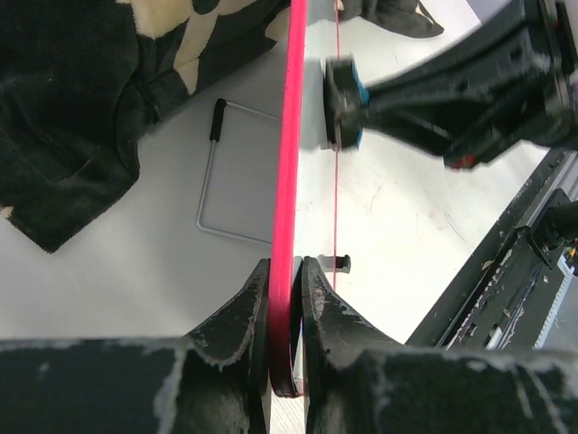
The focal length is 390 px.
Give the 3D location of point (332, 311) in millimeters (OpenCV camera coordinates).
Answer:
(10, 23, 93)

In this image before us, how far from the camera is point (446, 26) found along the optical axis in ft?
2.478

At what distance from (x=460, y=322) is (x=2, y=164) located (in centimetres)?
52.1

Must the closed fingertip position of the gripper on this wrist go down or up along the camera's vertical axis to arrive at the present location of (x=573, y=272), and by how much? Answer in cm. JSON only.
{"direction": "down", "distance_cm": 7.9}

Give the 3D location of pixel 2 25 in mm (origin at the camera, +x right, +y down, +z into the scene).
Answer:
(-196, -131, 267)

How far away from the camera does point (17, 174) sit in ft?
0.993

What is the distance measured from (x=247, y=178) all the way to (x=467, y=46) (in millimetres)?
245

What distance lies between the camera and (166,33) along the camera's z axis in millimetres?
300

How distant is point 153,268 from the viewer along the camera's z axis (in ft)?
1.105

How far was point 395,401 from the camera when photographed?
0.031 metres

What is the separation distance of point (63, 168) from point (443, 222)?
0.472 metres

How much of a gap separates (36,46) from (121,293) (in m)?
0.190

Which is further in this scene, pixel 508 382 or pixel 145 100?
pixel 145 100

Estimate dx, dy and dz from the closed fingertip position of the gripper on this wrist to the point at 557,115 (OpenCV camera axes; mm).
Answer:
(143, -73, 55)

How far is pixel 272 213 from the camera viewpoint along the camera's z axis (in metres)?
0.414

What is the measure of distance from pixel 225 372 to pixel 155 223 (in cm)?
32.5

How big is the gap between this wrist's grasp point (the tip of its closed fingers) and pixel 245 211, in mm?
256

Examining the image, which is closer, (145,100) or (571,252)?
(145,100)

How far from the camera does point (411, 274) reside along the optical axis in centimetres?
48.9

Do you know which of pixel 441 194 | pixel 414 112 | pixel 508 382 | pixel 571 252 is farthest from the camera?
pixel 571 252

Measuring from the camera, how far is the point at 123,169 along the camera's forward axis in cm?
34.1

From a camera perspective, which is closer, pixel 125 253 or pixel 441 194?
pixel 125 253

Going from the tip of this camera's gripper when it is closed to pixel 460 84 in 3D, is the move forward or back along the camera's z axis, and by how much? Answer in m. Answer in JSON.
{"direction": "forward", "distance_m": 0.077}

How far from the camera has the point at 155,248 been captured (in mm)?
344

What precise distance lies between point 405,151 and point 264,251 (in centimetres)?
29.0

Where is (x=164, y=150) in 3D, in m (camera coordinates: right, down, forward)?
(-0.120, -0.064, 0.378)

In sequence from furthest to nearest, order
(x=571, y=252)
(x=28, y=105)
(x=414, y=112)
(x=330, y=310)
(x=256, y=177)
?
(x=571, y=252) > (x=256, y=177) > (x=28, y=105) > (x=414, y=112) > (x=330, y=310)
